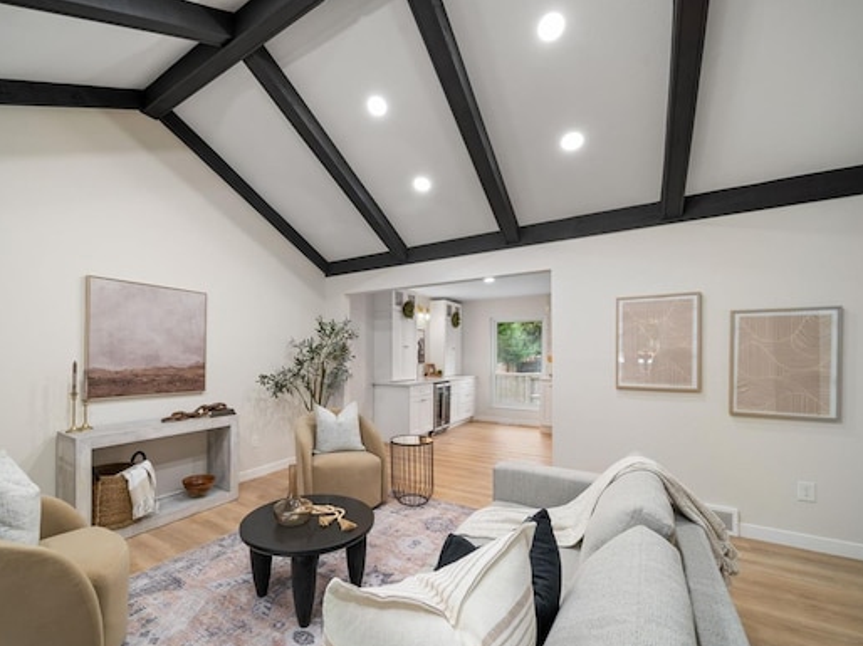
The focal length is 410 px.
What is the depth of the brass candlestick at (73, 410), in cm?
310.7
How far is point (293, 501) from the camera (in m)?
2.256
